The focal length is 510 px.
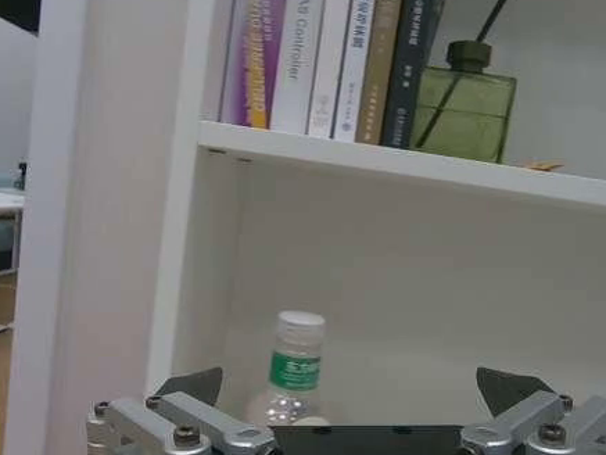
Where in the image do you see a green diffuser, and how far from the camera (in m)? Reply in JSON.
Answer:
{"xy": [465, 108], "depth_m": 0.441}

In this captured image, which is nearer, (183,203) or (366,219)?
(183,203)

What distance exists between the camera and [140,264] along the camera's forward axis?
585 mm

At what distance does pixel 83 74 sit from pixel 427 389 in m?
0.531

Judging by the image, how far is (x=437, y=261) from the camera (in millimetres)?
561

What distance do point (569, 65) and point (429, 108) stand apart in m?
0.215

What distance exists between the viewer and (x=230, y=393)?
1.898 feet

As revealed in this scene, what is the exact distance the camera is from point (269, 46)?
39.6cm

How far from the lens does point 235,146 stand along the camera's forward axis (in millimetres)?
354

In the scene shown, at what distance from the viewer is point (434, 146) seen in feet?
1.472

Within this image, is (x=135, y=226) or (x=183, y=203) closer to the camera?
(x=183, y=203)

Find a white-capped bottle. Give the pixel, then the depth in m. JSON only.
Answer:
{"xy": [291, 369], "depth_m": 0.377}

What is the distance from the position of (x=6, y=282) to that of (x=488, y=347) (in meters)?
3.795

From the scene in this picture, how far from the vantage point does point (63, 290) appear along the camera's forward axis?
588 mm

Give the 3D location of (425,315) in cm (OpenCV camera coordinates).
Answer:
(13.8, 10.0, 56.6)

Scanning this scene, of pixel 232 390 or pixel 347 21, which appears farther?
pixel 232 390

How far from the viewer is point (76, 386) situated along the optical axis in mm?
601

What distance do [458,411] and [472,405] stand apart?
1.7cm

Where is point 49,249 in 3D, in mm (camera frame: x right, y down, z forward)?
(-292, 25, 577)
